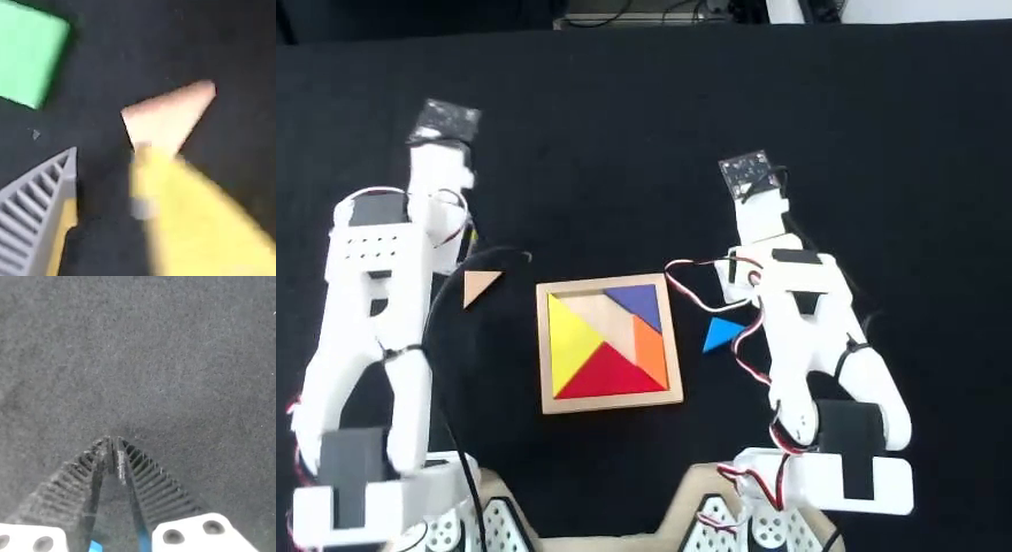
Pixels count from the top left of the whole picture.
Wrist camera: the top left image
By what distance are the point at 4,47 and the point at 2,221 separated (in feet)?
0.28

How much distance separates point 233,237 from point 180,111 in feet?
0.27

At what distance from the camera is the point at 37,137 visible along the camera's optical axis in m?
0.18

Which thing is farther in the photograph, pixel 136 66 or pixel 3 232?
pixel 136 66

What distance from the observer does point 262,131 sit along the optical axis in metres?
0.18

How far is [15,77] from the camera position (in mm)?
167

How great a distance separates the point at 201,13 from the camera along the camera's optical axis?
6.55 inches

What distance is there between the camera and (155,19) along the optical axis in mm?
168

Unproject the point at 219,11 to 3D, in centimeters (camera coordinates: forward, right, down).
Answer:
(16.6, 2.9, -4.4)

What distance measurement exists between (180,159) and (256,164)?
0.090 ft

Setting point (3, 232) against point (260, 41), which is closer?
point (3, 232)

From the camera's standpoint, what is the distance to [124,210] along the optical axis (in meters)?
0.19

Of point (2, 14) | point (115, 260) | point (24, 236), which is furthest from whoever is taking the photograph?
point (115, 260)

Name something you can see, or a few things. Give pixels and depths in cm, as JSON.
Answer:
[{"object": "tan triangle", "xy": [169, 115], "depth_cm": 17.7}, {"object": "green square", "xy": [11, 47], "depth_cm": 16.5}]

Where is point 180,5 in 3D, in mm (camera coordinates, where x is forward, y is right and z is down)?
(166, 15, -46)

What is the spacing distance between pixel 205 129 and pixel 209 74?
21 millimetres

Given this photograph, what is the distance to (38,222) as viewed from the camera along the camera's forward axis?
0.10 m

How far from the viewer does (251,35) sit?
16.8 cm
